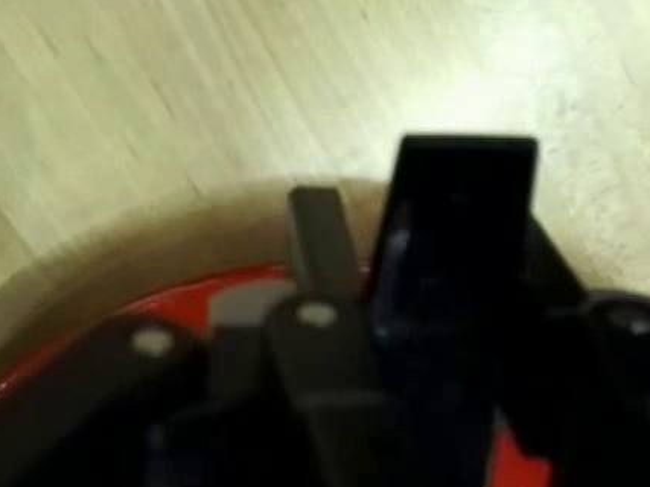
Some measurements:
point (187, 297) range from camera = 11.1 inches
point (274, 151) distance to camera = 11.6 inches
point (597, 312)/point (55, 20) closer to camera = Point (597, 312)
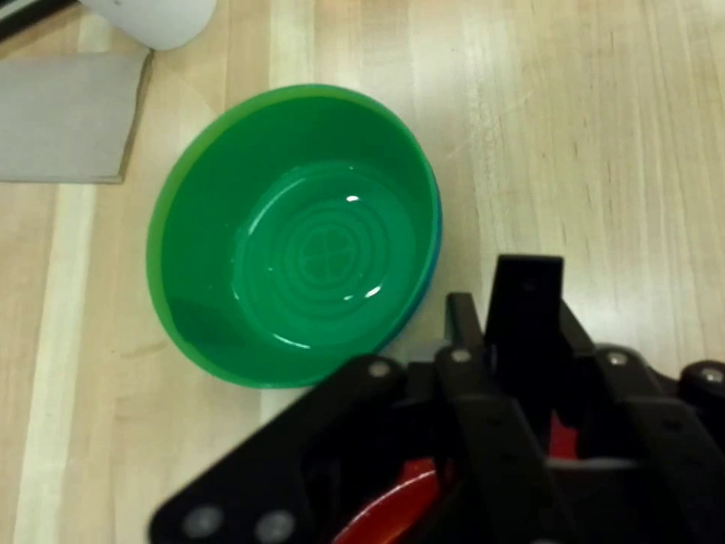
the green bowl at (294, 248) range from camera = 10.4 inches
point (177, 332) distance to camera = 8.9 inches
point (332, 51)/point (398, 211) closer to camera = Point (398, 211)
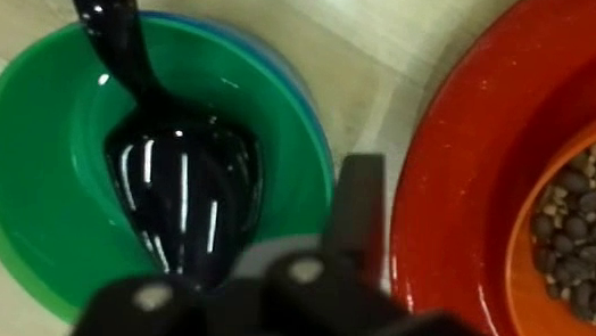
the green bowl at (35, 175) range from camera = 12.7 inches
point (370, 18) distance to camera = 12.3 inches
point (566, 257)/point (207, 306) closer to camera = Point (207, 306)
